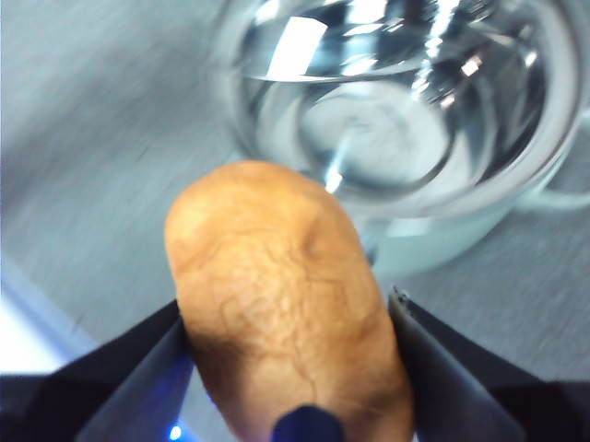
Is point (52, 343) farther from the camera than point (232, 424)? Yes.
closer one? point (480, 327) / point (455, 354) Point (455, 354).
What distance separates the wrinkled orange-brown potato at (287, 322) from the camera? About 8.7 centimetres.
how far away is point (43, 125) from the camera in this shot About 41.9 centimetres.
